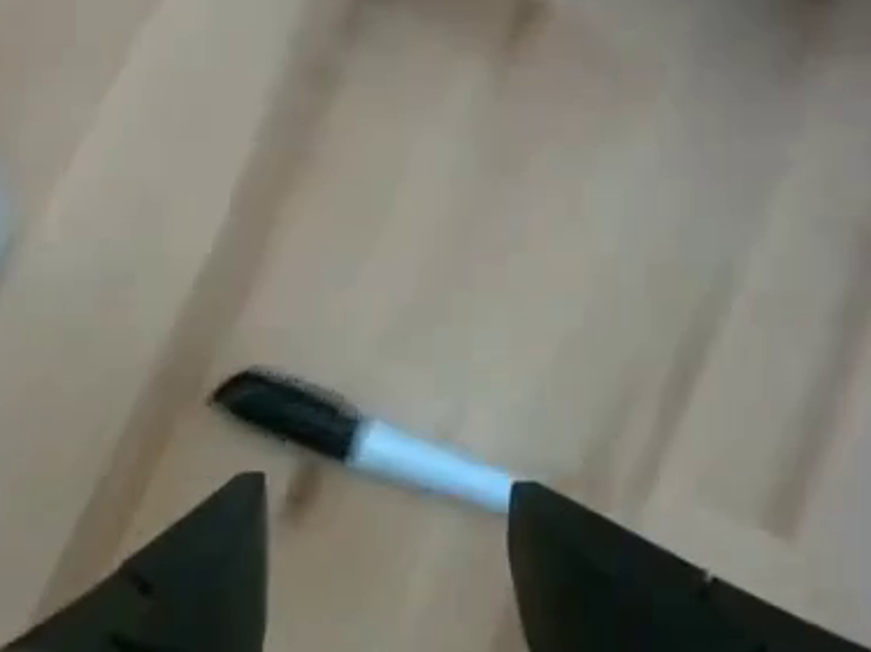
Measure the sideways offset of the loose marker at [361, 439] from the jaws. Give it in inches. About 0.1 inches to the left.
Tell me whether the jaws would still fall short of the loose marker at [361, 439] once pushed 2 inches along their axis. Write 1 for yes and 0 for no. 1
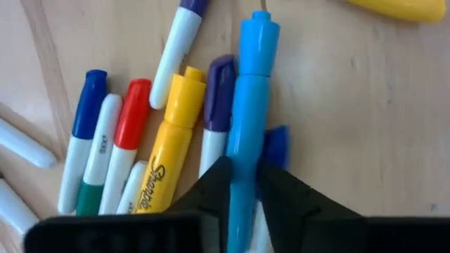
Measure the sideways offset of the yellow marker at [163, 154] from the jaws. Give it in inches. About 1.6 inches to the left.
